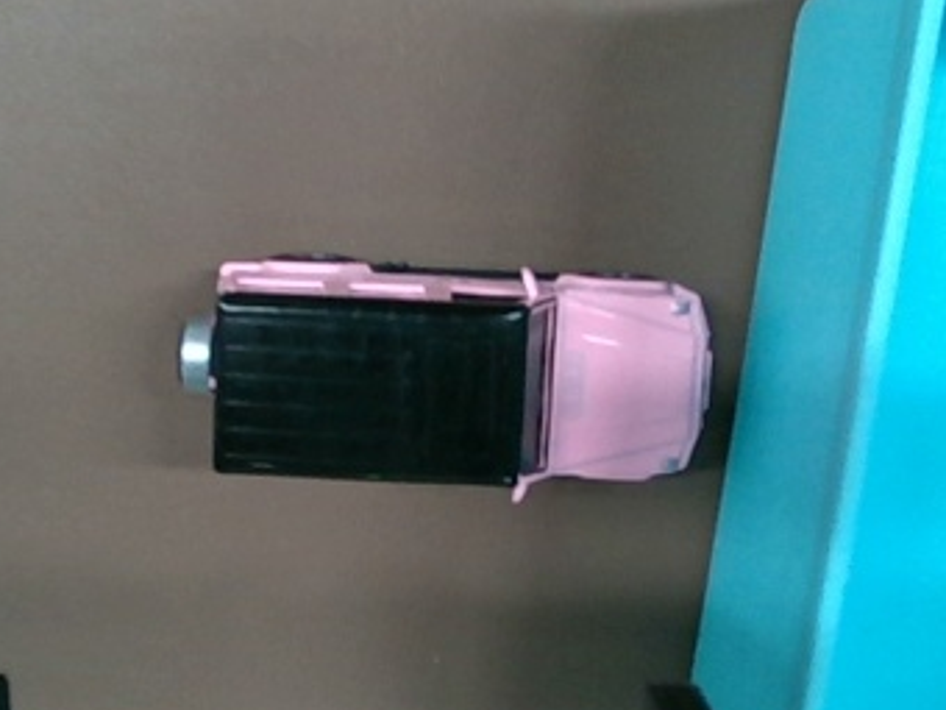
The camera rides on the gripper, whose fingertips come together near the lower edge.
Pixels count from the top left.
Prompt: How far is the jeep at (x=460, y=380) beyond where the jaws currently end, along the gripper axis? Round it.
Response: 9 cm.

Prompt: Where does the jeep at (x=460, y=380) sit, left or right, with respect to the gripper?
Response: Pretty sure it's right.

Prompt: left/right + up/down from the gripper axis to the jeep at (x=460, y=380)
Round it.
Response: Shift 2 cm right and 3 cm up.

